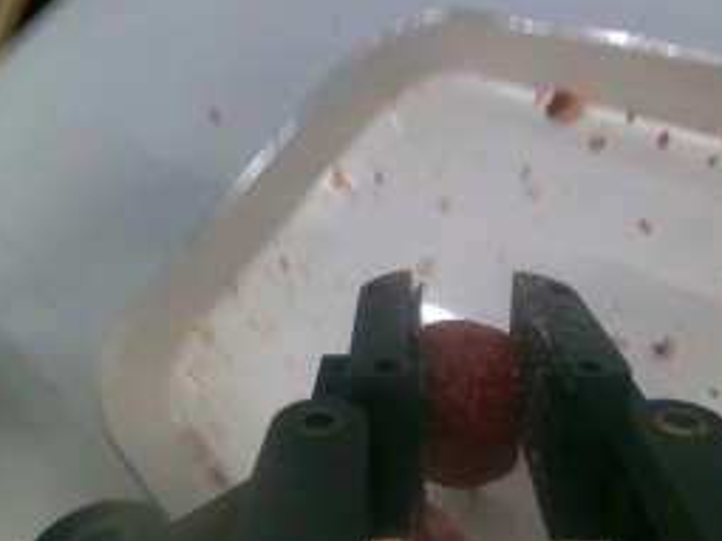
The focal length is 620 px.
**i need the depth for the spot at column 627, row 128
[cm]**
14.7

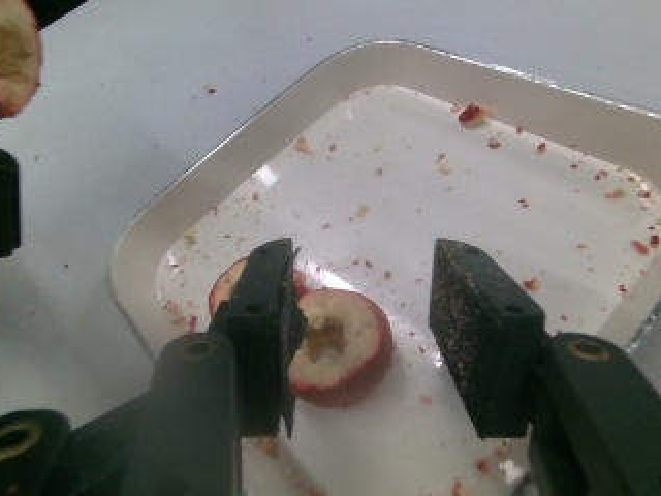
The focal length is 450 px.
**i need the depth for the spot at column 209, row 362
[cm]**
6.4

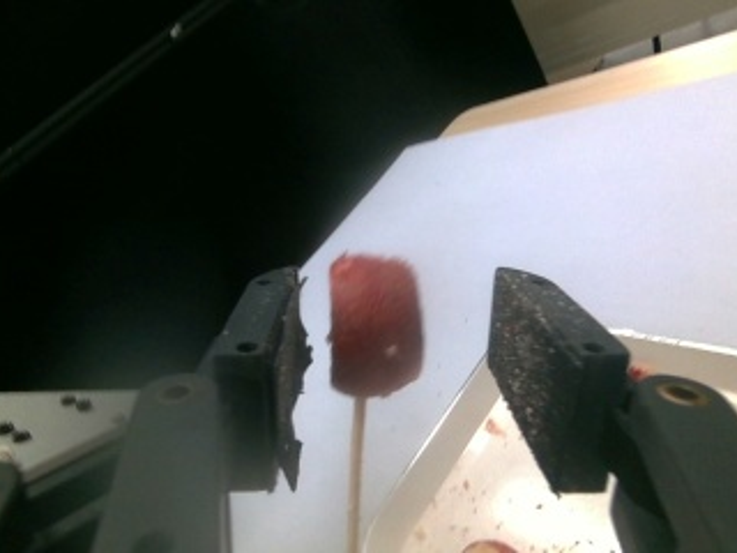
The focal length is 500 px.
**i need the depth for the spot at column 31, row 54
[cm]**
98.0

